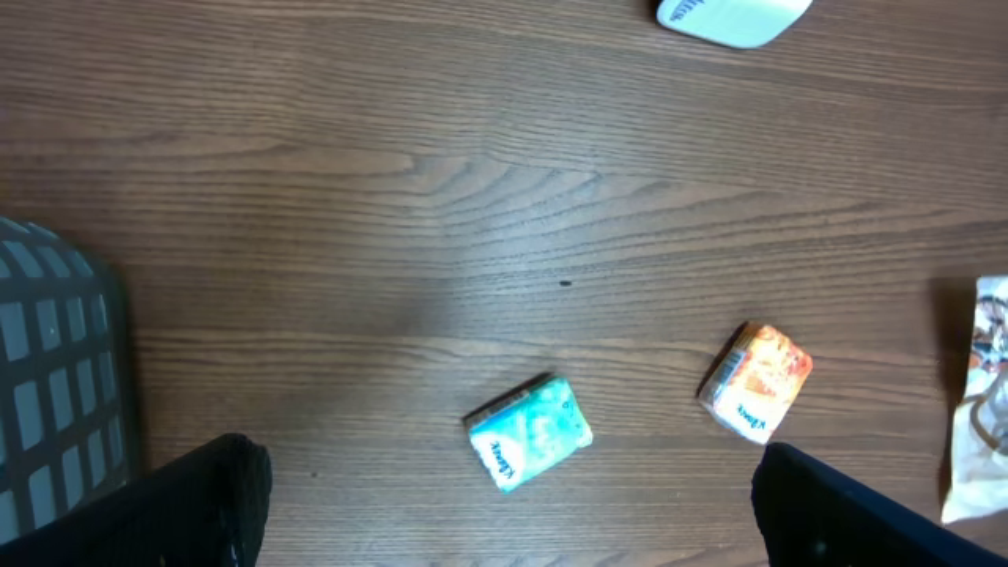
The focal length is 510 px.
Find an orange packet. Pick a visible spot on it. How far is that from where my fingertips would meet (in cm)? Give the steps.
Where the fingertips would meet: at (502, 466), depth ≈ 9.5 cm
Orange packet: at (756, 380), depth ≈ 36.8 cm
Forward = object depth − fingertip depth = 36.8 − 9.5 = 27.3 cm
Right of the fingertips ≈ 18.1 cm
Down from the fingertips ≈ 3.5 cm
Total distance = √(forward² + right² + down²) = √(27.3² + 18.1² + 3.5²) = 32.9 cm
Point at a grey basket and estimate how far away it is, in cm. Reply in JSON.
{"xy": [57, 392], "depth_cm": 22.6}
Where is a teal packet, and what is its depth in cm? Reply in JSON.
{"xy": [528, 432], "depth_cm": 34.1}
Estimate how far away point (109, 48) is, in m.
0.310
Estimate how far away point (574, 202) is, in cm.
36.8
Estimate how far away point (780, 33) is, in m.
0.351
